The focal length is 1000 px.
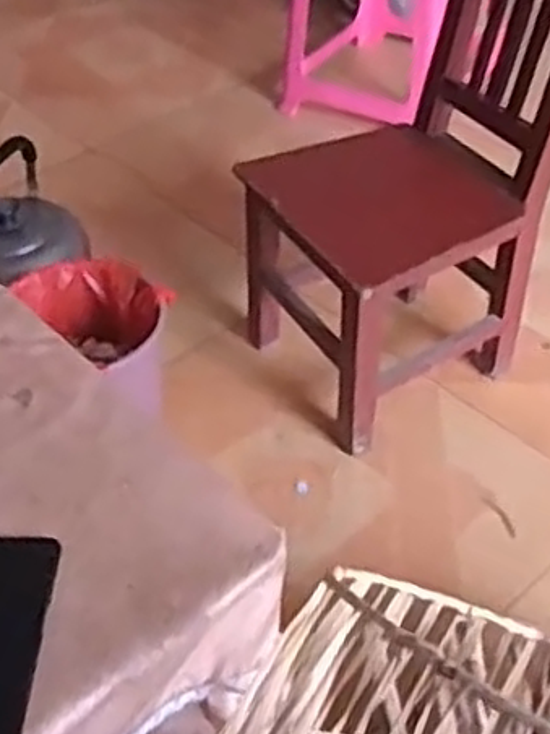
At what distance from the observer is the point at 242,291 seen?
5.025 feet

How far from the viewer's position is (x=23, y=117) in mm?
1972

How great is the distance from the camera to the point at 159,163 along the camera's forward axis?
6.043 feet

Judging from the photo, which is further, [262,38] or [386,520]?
[262,38]

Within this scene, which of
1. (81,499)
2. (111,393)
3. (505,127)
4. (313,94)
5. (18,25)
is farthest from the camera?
(18,25)

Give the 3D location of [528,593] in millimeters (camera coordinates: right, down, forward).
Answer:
(294, 263, 1204)

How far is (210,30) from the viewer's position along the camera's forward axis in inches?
88.61

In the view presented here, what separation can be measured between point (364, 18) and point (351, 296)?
1174mm

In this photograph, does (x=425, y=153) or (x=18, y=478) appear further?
(x=425, y=153)

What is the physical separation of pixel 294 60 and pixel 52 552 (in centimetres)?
146.0

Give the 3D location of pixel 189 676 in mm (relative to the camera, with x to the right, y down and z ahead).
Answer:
(-61, 217, 715)

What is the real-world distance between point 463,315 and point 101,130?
83.3 centimetres

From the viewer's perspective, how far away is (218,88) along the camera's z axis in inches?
80.39

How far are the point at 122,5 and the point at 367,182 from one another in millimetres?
1340

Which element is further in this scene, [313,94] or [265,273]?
[313,94]

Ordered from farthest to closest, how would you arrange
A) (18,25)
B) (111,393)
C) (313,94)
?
(18,25) → (313,94) → (111,393)

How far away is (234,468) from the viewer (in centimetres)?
133.0

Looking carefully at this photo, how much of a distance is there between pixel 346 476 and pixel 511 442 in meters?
0.232

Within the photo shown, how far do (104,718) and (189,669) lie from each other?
0.081 meters

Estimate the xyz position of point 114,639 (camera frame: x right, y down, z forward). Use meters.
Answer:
(-0.105, 0.176, 0.656)

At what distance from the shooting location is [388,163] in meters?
1.317

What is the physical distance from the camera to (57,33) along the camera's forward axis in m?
2.280

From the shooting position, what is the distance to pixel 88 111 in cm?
198.9
